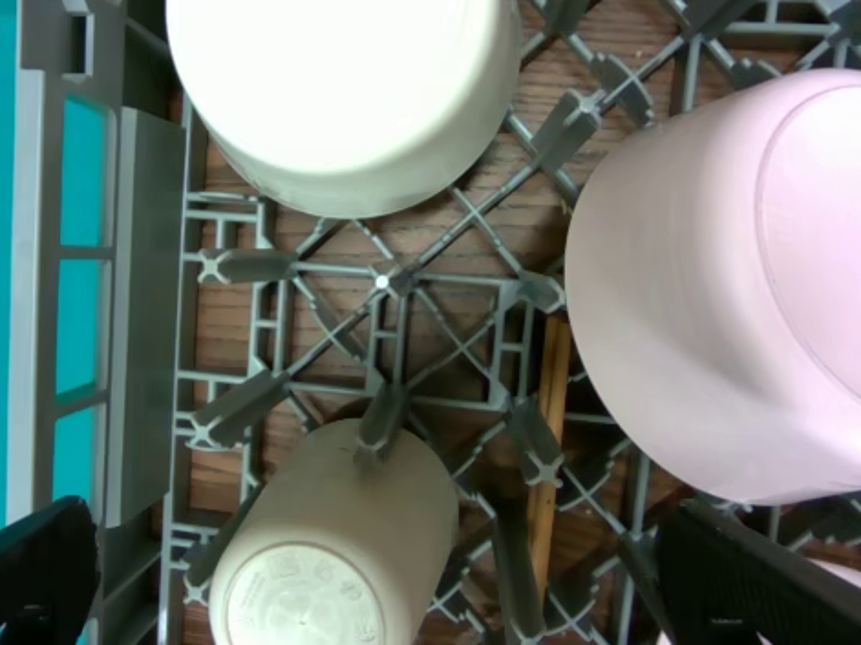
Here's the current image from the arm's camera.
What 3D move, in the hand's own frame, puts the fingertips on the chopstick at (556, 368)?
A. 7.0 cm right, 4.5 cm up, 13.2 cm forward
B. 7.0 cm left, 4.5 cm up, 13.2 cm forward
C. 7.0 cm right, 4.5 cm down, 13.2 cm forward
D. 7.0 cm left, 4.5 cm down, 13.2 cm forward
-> C.
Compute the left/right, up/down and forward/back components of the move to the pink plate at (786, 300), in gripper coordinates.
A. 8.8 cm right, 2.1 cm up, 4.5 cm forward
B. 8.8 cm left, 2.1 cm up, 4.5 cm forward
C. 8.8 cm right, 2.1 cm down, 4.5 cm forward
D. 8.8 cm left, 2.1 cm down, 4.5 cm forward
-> A.
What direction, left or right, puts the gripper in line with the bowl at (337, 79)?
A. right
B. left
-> B.
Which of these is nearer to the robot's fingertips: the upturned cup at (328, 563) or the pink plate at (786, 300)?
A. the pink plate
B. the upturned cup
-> B.
